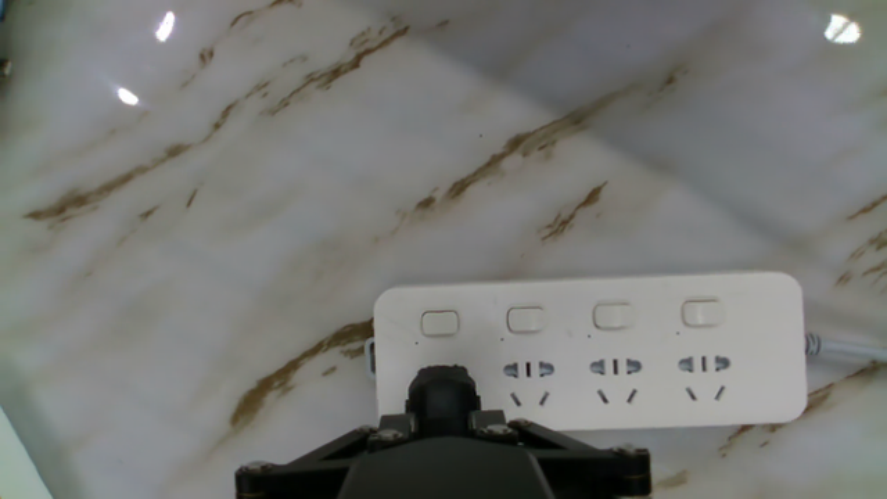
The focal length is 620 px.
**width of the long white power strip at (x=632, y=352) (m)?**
0.060 meters

